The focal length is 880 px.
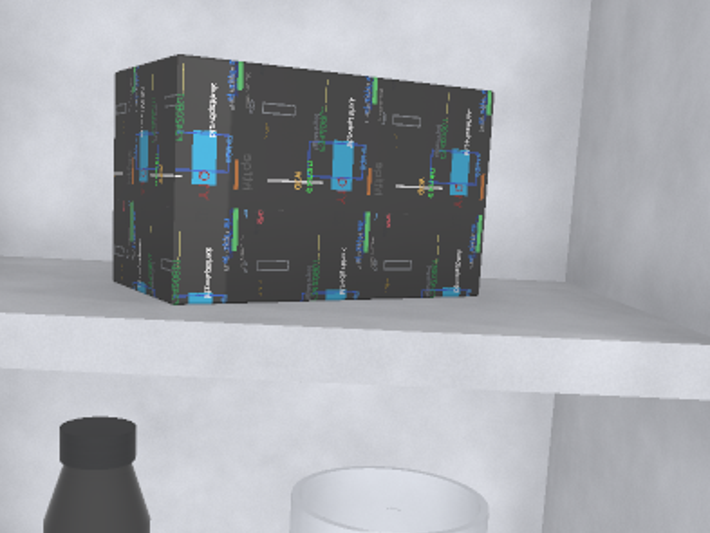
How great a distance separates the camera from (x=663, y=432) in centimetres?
32.6

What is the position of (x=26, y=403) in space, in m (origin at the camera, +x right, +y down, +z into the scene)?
(-0.172, 0.071, 0.446)

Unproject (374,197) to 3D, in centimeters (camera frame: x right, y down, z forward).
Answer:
(0.7, -2.6, 33.9)

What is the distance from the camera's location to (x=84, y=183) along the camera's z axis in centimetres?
43.7

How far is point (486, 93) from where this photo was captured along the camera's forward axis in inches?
14.27

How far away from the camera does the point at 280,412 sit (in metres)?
0.454

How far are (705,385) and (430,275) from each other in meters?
0.116

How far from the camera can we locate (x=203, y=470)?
45.4cm

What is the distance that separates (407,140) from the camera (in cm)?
34.4

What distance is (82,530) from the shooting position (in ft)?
1.066

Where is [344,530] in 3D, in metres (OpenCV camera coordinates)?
(-0.004, 0.092, 0.303)

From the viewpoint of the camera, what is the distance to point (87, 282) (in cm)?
34.9

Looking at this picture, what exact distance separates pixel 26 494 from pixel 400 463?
0.199 meters

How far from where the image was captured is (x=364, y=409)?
456 millimetres
